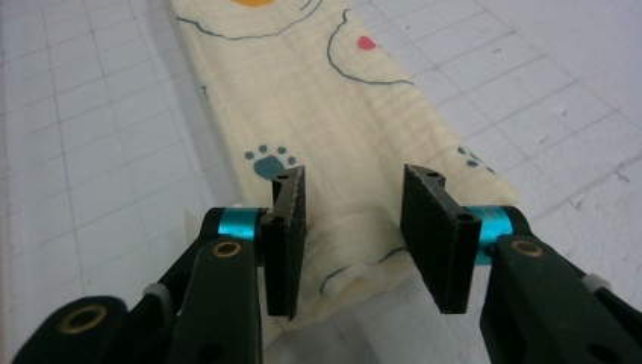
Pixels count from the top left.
How far is the spot at (447, 150) from where the picture was taken?
11.3 centimeters
Check whether the distance from the camera to the spot at (426, 188) is below 10 centimeters. Answer yes or no.
yes
From the camera, how far is the spot at (347, 217)?
10.1 centimeters
